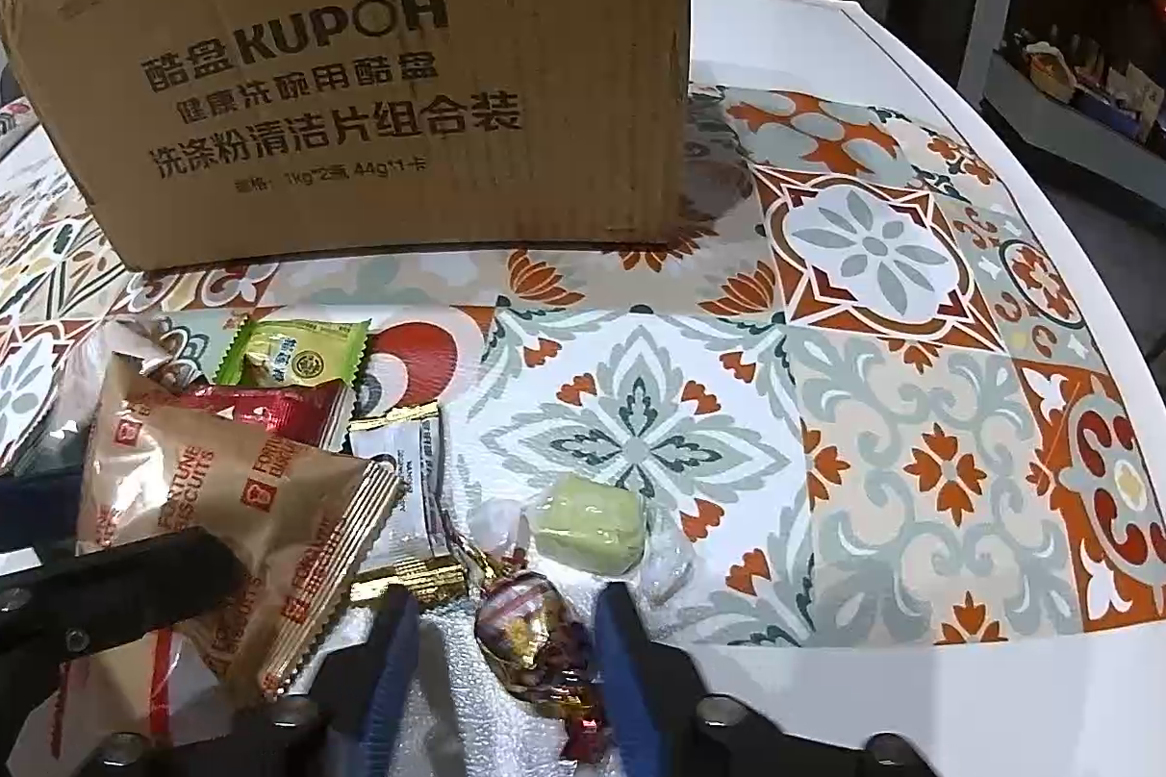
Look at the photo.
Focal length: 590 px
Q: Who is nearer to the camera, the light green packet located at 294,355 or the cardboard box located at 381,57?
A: cardboard box
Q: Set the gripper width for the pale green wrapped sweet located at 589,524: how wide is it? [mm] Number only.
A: 26
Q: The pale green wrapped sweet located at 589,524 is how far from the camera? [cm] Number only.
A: 13.1
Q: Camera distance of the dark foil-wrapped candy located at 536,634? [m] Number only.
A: 0.110
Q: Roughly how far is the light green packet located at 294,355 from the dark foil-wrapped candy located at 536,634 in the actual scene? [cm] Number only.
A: 11.2
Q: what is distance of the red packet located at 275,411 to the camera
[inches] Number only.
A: 5.9
